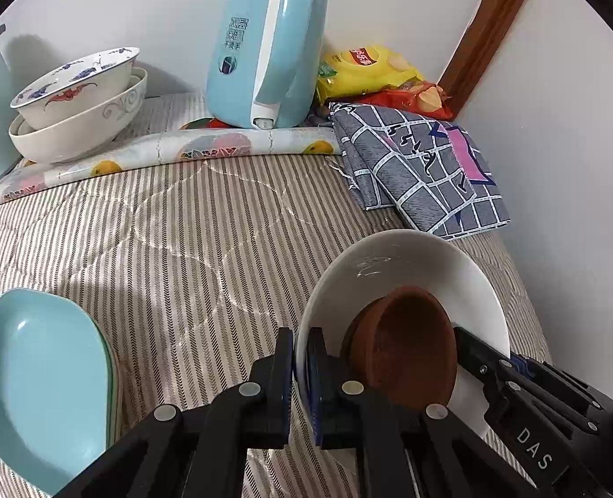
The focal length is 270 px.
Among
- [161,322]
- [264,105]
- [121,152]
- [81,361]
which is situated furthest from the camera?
[264,105]

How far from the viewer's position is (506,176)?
43.4cm

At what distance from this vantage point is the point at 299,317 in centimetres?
21.1

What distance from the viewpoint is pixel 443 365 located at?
12.3 centimetres

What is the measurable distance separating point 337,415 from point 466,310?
0.116 metres

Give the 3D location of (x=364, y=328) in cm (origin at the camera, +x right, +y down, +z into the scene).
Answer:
(2.5, 3.4, 11.2)

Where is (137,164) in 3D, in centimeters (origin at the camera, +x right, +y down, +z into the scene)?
(-17.7, -9.3, 23.9)

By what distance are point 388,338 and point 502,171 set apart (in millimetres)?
523

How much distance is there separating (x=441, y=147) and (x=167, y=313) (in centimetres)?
37.9

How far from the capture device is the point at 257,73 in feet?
0.814

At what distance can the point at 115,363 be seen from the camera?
0.121 metres

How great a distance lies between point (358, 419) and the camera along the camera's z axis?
0.064 meters

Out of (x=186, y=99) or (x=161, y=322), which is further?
(x=186, y=99)

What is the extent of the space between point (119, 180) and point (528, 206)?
2.139ft

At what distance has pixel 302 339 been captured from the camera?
0.101 m

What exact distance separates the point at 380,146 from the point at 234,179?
15.7 cm

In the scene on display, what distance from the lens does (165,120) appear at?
11.95 inches

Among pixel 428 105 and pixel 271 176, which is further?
pixel 428 105

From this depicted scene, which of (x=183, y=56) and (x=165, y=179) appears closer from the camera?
(x=165, y=179)

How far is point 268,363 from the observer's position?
0.091 m

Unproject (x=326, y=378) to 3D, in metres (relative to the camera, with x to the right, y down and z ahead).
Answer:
(0.007, 0.042, 0.081)

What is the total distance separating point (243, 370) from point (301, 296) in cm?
7.6

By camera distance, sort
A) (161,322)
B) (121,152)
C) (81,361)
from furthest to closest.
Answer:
(121,152), (161,322), (81,361)
